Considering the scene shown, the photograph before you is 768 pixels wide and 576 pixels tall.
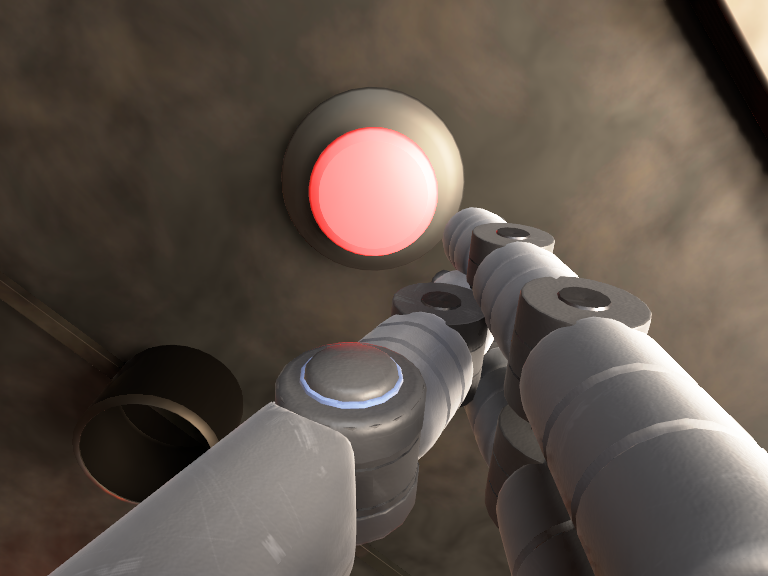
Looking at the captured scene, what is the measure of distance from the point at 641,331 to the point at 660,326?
0.304 meters

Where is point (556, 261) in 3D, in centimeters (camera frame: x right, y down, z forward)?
(4.0, -0.6, 11.4)

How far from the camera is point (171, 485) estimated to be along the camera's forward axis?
0.218 ft

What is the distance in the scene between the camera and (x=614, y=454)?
0.061 m

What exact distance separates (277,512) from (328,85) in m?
0.260

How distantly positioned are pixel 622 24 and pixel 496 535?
392 mm

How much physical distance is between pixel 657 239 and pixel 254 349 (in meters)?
0.279

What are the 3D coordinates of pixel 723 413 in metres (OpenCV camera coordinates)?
(0.044, 0.016, 0.065)

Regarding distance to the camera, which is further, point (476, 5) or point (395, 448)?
point (476, 5)

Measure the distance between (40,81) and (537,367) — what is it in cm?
31.7

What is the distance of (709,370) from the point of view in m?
0.365

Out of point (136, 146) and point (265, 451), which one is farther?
point (136, 146)

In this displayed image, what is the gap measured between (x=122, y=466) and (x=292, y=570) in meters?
0.342

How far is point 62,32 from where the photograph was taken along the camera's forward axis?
0.267 meters

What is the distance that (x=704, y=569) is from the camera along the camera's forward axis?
0.151ft

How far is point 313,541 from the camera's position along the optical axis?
6.4cm

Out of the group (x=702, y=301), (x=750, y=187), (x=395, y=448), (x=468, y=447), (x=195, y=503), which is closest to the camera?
(x=195, y=503)

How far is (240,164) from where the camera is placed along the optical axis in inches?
11.70

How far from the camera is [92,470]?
32.2 cm

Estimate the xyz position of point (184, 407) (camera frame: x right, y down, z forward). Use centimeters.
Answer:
(-11.9, 7.1, 29.8)

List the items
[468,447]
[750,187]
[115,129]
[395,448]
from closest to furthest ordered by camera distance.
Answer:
[395,448]
[115,129]
[750,187]
[468,447]

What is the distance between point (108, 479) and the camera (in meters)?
0.329

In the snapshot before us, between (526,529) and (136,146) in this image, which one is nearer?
(526,529)
